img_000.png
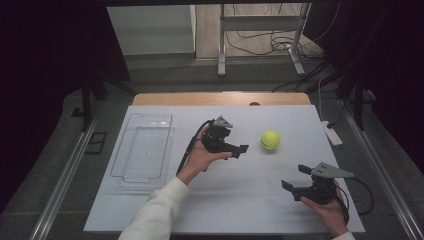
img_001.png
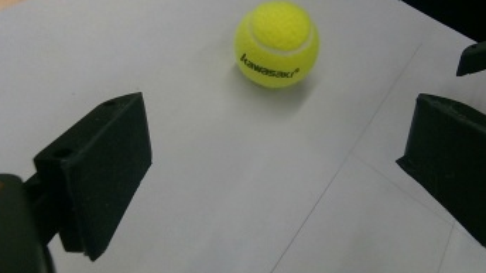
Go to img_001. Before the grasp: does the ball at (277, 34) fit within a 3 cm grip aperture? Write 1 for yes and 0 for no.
0

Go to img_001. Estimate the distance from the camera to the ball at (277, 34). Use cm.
The ball at (277, 34) appears at a camera distance of 21.6 cm.

